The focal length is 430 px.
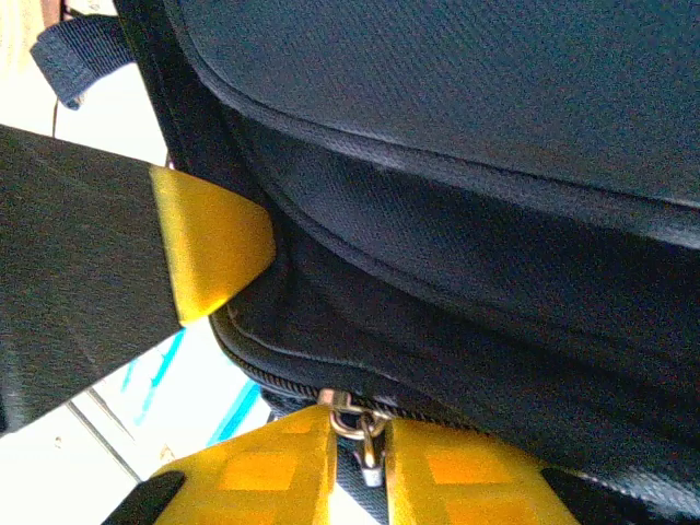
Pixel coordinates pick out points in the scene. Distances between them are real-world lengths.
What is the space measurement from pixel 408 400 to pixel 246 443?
2.9 centimetres

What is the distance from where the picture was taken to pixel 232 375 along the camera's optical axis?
0.202m

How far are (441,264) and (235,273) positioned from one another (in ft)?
0.168

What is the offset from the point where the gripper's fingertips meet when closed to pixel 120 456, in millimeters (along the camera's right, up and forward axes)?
(-153, -91, 189)

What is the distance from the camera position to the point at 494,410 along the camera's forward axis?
2.67 inches

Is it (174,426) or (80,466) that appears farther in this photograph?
(80,466)

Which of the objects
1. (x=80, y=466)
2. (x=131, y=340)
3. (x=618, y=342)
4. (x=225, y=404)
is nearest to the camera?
(x=618, y=342)

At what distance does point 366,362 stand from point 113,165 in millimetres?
62

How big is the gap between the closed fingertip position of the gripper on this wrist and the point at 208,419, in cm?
15.2

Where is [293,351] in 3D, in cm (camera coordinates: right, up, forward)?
(-1.2, -1.7, 8.9)

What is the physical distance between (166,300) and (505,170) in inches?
2.79

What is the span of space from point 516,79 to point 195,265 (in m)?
0.071

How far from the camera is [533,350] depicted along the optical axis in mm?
72

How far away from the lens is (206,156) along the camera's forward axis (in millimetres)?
117

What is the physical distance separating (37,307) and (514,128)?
0.083 m

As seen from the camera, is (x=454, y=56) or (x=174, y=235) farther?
(x=174, y=235)

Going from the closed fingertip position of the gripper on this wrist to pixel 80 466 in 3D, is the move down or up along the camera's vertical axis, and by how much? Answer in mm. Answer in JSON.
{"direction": "down", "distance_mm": 113}

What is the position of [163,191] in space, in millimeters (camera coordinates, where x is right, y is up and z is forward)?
(-39, 16, 90)

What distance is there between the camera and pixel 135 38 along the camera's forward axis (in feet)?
0.382

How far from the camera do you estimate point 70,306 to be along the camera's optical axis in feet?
0.254

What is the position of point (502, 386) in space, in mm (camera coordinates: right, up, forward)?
(24, -19, 68)

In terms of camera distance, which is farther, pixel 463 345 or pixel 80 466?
pixel 80 466

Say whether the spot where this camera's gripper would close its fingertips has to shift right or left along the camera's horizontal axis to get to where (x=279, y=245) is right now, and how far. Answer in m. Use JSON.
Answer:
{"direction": "left", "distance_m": 0.020}

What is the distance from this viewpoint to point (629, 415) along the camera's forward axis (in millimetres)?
62

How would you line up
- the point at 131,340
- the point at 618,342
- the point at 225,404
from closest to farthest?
the point at 618,342 → the point at 131,340 → the point at 225,404

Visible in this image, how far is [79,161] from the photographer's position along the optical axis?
7.9cm

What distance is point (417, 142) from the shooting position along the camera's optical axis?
6.8cm
